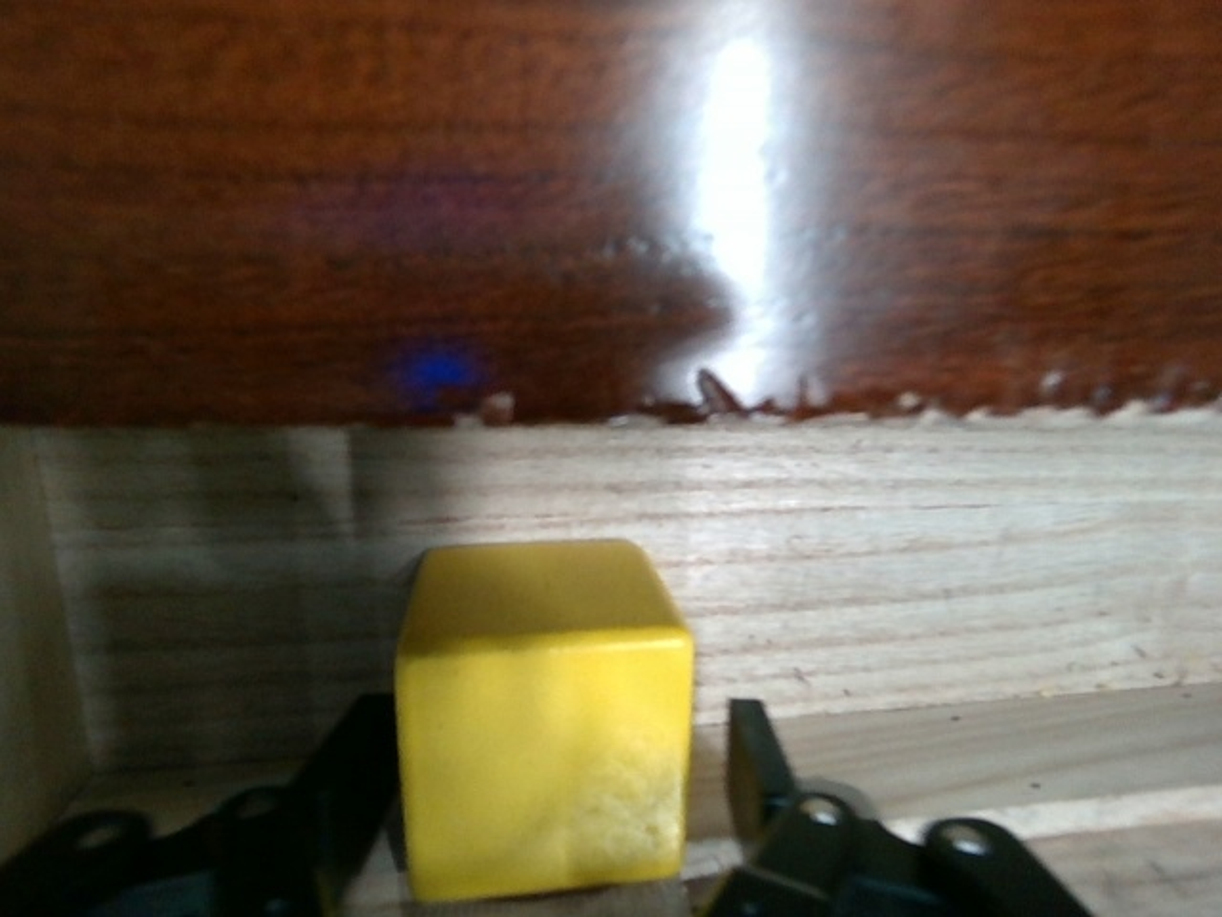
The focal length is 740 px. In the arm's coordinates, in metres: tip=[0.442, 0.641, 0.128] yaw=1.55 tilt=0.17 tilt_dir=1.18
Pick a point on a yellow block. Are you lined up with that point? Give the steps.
Yellow block: pixel (547, 736)
Spot straight below the gripper: (567, 730)
Gap right in the image ≈ -0.006 m
Gap up in the image ≈ 0.019 m
Image right, in the arm's axes = (cos(yaw), sin(yaw)) = (cos(1.55), sin(1.55)) = (0.021, 1.000)
Image up, in the arm's axes = (-sin(yaw), cos(yaw)) = (-1.000, 0.021)
Move = gap right × image right + gap up × image up = -0.006 × (0.021, 1.000) + 0.019 × (-1.000, 0.021) = (-0.019, -0.006) m
Goal = tip + move = (0.442, 0.641) + (-0.019, -0.006) = (0.423, 0.635) m
Distance to move = √((-0.019)² + (-0.006)²) = 0.01992 m
Lined up (within 0.02 m)? 0.01992 < 0.02, so yes
